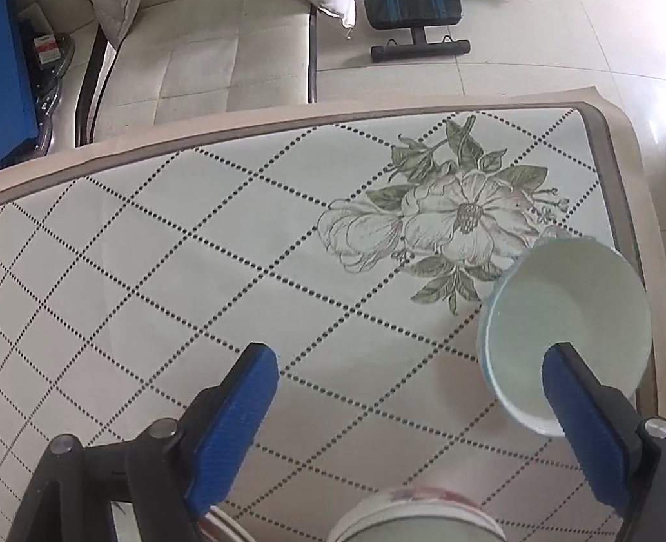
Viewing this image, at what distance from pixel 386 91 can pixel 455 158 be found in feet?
2.825

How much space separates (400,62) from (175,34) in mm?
661

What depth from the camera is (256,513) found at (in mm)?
247

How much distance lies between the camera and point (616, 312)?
0.207 meters

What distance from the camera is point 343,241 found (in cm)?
25.9

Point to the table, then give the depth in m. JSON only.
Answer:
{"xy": [147, 251], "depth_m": 0.267}

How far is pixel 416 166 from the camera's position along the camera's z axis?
0.260 meters

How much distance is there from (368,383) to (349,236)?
0.318 feet

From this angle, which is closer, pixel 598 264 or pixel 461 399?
pixel 598 264

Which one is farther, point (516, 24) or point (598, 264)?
point (516, 24)

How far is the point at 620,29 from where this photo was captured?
0.988 m

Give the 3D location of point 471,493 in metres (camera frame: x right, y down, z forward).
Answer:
(0.090, 0.162, 0.238)

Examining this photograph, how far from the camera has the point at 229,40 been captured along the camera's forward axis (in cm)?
60.7

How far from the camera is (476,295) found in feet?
0.822

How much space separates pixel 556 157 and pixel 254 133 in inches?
8.92

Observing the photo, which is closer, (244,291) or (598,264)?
(598,264)

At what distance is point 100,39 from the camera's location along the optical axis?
2.158 ft

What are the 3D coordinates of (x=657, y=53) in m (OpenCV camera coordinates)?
(1.227, -0.846, 0.973)
